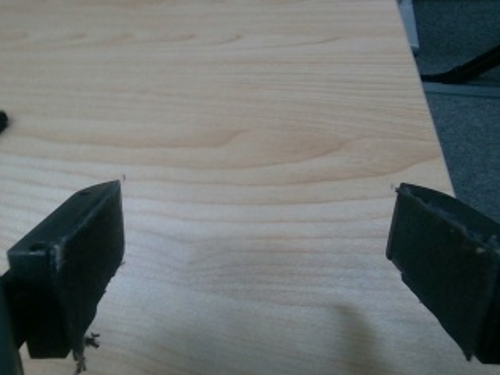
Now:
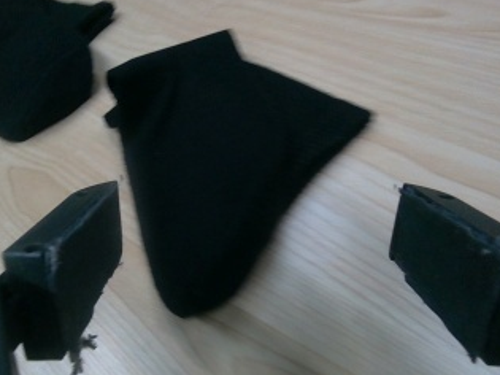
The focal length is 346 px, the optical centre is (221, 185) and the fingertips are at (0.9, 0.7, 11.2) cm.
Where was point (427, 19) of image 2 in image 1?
[75, 41]
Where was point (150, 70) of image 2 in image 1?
out of view
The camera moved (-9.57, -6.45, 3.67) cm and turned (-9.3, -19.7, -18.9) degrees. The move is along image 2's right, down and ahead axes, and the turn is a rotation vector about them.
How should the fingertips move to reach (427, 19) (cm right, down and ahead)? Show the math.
Same point in image 1: (75, 41)
Lens distortion: small
Corrected for the turn = (75, 41) rotated by (9.3, 19.7, 18.9) degrees = (257, -41)
Disparity in x = 257 - 427 = -170 px
Pixels from centre = 257 - 221 = 36 px
Depth = (focal length * move right - pixels from centre * move ahead) / disparity = (346 * (-9.57) - 36 * 3.67) / (-170) = (-3311.22 - 132.12) / (-170) = -3443.34 / (-170) = 20.3 cm
Right of the camera: about 12.3 cm
Down from the camera: about -9.8 cm
Offset = (right, down, depth) - fingertips = (12.3, -9.8, 20.3) - (0.9, 0.7, 11.2) = (11.4, -10.5, 9.1) cm
Between the fingers? no
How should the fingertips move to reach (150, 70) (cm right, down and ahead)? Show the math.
Same point in image 1: out of view, so can't triangulate
Estimated depth: about 20.5 cm
Right of the camera = (x - centre x) * depth / focal length = (150 - 221) * 20.5 / 346 = -4.2 cm
Down from the camera = (y - centre y) * depth / focal length = (70 - 185) * 20.5 / 346 = -6.8 cm
Offset = (right, down, depth) - fingertips = (-4.2, -6.8, 20.5) - (0.9, 0.7, 11.2) = (-5.1, -7.5, 9.3) cm
Between the fingers? no
